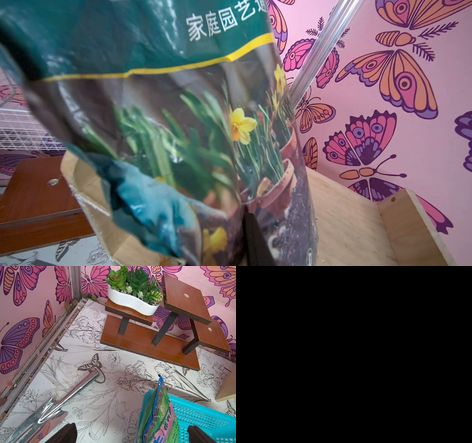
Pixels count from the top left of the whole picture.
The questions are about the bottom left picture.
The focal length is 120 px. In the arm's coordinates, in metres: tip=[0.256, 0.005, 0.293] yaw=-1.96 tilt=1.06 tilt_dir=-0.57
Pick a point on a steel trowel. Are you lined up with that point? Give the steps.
Steel trowel: at (51, 410)
Spot straight below the gripper: (101, 440)
Offset right in the image ~ -0.136 m
Offset up in the image ~ 0.061 m
Image right, in the arm's axes = (cos(yaw), sin(yaw)) = (cos(-1.96), sin(-1.96)) = (-0.379, -0.925)
Image up, in the arm's axes = (-sin(yaw), cos(yaw)) = (0.925, -0.379)
Move = offset right * image right + offset up * image up = -0.136 * (-0.379, -0.925) + 0.061 * (0.925, -0.379) = (0.108, 0.103) m
Target = tip + move = (0.256, 0.005) + (0.108, 0.103) = (0.364, 0.108) m
Length of the move = sqrt(0.108**2 + 0.103**2) = 0.149 m
Lined up (within 0.02 m)? 0.149 >= 0.02, so no
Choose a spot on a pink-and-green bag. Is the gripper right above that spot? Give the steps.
Pink-and-green bag: at (159, 434)
Spot straight below the gripper: (101, 440)
Offset right in the image ~ 0.079 m
Offset up in the image ~ 0.004 m
Image right, in the arm's axes = (cos(yaw), sin(yaw)) = (cos(-1.96), sin(-1.96)) = (-0.379, -0.925)
Image up, in the arm's axes = (-sin(yaw), cos(yaw)) = (0.925, -0.379)
Move = offset right * image right + offset up * image up = 0.079 * (-0.379, -0.925) + 0.004 * (0.925, -0.379) = (-0.026, -0.075) m
Target = tip + move = (0.256, 0.005) + (-0.026, -0.075) = (0.230, -0.070) m
Length of the move = sqrt((-0.026)**2 + (-0.075)**2) = 0.079 m
Lined up (within 0.02 m)? 0.079 >= 0.02, so no
